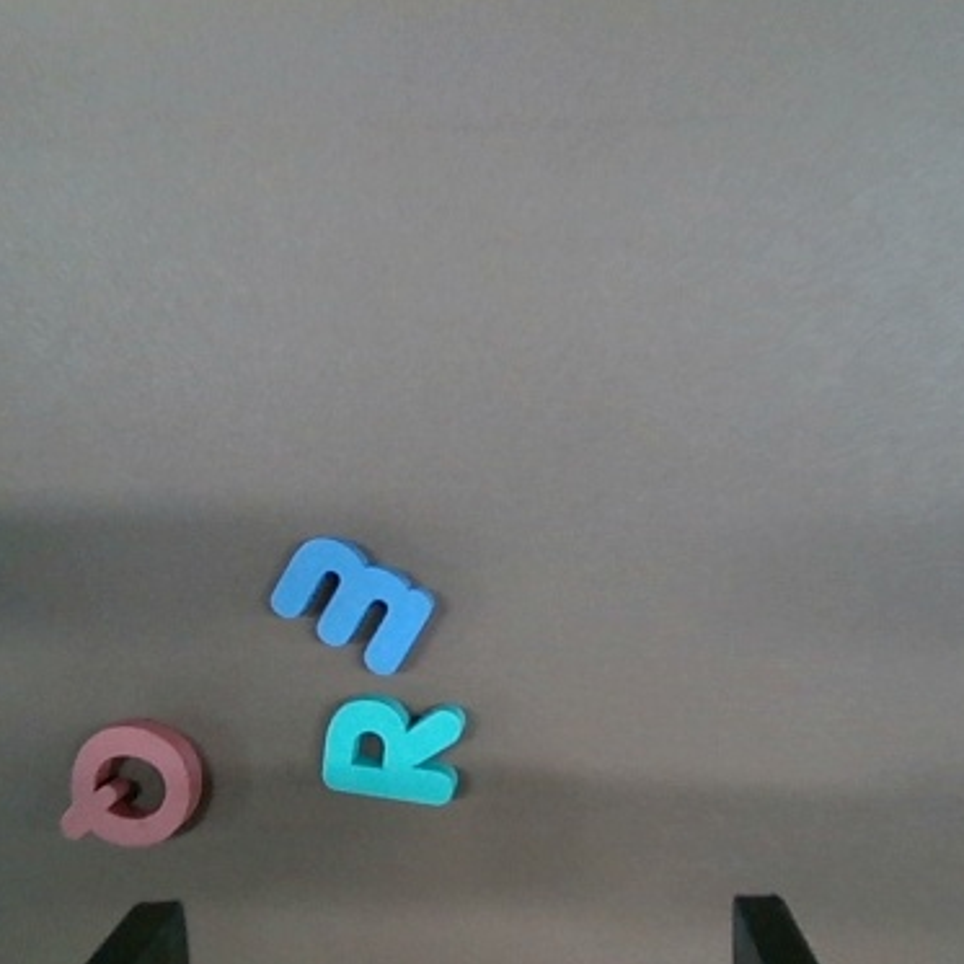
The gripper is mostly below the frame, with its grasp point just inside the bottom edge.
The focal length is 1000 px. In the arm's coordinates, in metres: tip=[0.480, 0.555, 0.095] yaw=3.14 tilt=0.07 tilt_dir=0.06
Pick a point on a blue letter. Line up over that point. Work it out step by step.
Blue letter: at (324, 556)
Where the gripper would land: (509, 741)
Error right in the picture ≈ -0.043 m
Error up in the picture ≈ 0.050 m
Picture right, in the arm's axes = (cos(yaw), sin(yaw)) = (cos(3.14), sin(3.14)) = (-1.000, 0.002)
Picture up, in the arm's axes = (-sin(yaw), cos(yaw)) = (-0.002, -1.000)
Move = error right * picture right + error up * picture up = -0.043 * (-1.000, 0.002) + 0.050 * (-0.002, -1.000) = (0.043, -0.050) m
Target = tip + move = (0.480, 0.555) + (0.043, -0.050) = (0.523, 0.505) m
Length of the move = sqrt(0.043^2 + (-0.050)^2) = 0.066 m
Lined up already (within 0.02 m)? 0.066 >= 0.02, so no
